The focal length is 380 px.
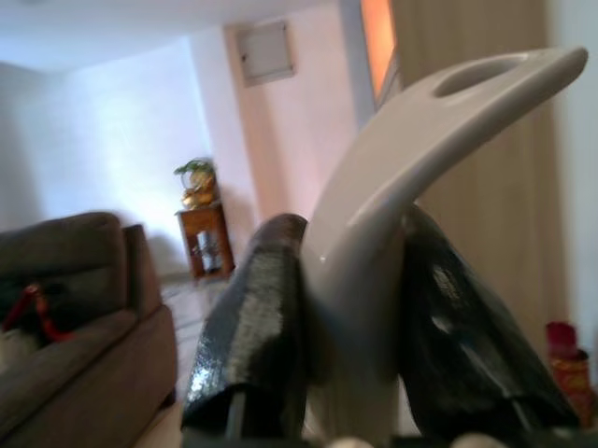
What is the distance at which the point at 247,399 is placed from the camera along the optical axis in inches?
2.98

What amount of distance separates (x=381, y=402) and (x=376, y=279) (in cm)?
2.9

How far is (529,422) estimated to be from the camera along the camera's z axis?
0.064 metres

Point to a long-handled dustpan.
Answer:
(392, 215)

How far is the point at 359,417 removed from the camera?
7.5cm

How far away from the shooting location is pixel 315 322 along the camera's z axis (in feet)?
0.225

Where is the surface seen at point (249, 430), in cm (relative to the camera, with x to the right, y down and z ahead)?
(-1.0, 4.2, 7.4)

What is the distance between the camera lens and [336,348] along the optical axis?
0.069 metres

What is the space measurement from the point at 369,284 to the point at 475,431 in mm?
37

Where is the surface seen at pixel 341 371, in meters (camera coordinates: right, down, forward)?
(0.008, 0.028, 0.070)

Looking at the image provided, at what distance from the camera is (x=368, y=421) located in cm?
7.6

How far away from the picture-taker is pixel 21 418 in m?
0.908

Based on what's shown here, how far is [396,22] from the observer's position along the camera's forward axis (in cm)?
108.0
